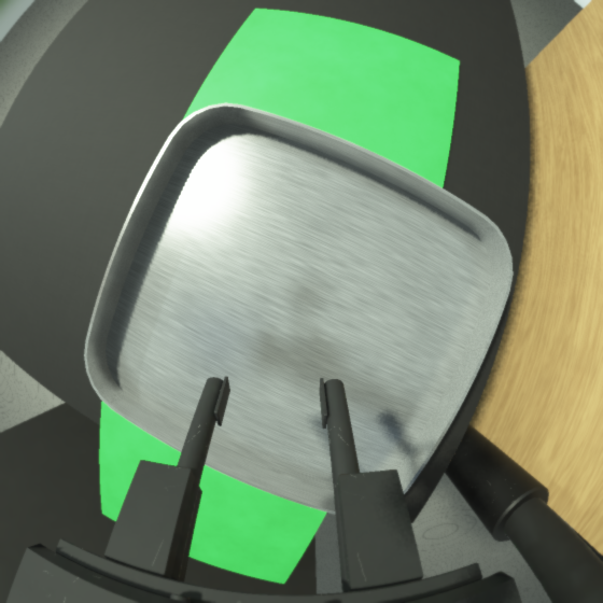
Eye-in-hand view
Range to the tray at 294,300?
about 22 centimeters
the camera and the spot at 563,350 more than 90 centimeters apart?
no
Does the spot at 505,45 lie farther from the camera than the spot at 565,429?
no
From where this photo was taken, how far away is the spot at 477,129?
about 22 centimeters
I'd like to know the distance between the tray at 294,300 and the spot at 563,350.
about 54 centimeters
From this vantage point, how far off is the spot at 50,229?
about 23 centimeters
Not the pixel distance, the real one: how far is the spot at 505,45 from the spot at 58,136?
about 60 centimeters
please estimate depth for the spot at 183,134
about 20 centimeters
